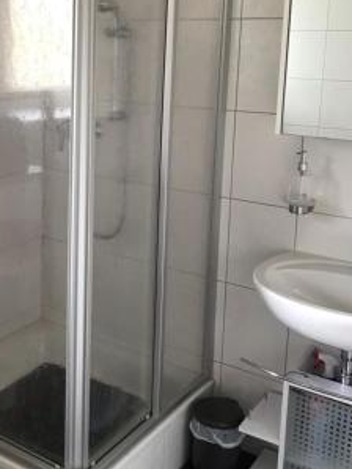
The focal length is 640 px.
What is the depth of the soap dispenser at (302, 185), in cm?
206.6
